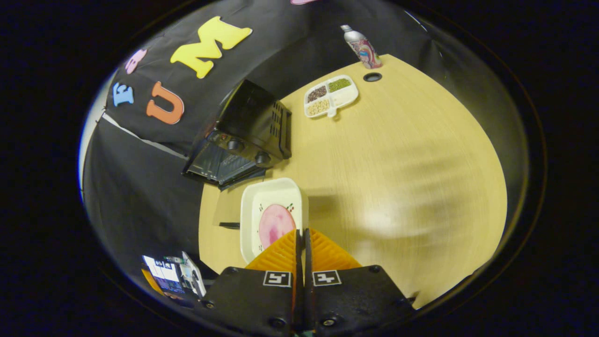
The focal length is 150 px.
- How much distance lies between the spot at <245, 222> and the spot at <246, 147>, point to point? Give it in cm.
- Looks like 17.6 centimetres.
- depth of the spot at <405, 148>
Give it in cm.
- Maybe 21.8 centimetres.
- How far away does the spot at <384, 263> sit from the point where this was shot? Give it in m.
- About 0.167 metres from the camera.
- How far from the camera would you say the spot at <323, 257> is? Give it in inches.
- 3.7 inches from the camera.
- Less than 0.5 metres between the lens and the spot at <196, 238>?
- No.
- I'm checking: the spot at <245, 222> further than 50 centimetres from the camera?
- No.
